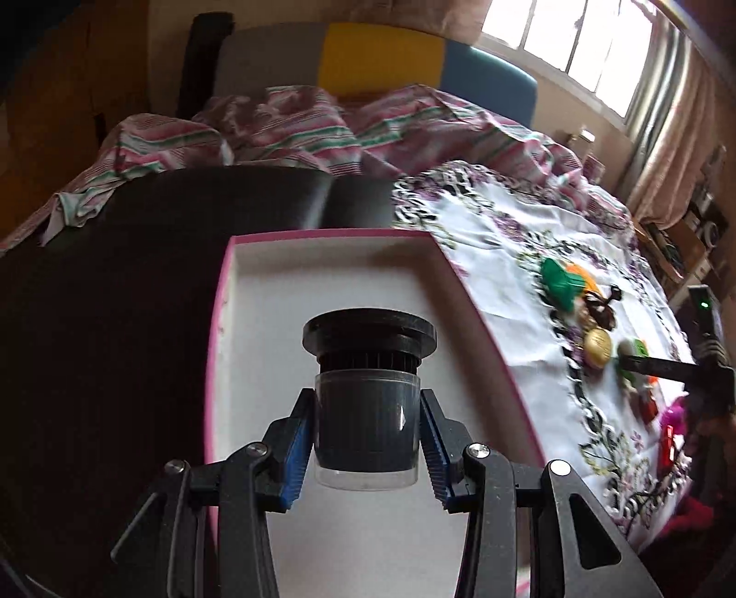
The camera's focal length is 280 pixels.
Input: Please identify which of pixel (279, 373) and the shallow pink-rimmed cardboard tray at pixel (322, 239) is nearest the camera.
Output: Pixel (279, 373).
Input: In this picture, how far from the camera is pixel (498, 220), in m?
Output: 0.389 m.
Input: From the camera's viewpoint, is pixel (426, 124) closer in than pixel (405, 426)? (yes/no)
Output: No.
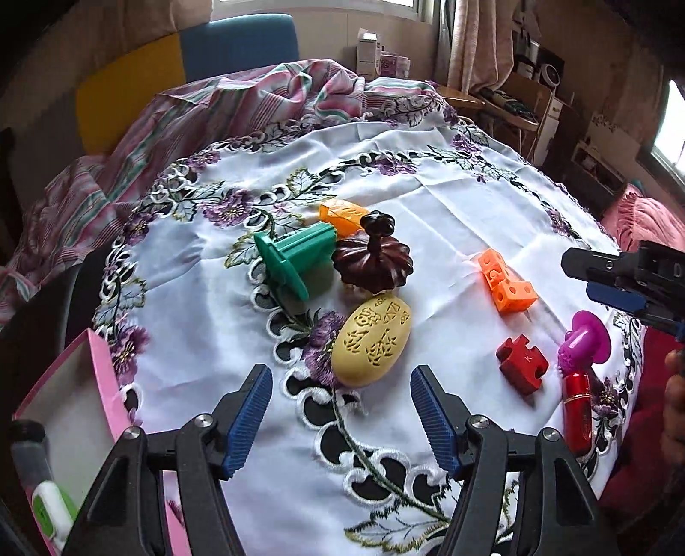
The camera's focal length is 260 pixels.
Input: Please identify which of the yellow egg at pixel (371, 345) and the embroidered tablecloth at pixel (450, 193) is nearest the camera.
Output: The yellow egg.
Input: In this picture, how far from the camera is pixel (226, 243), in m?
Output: 0.249 m.
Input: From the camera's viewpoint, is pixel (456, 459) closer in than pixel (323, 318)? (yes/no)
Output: Yes.
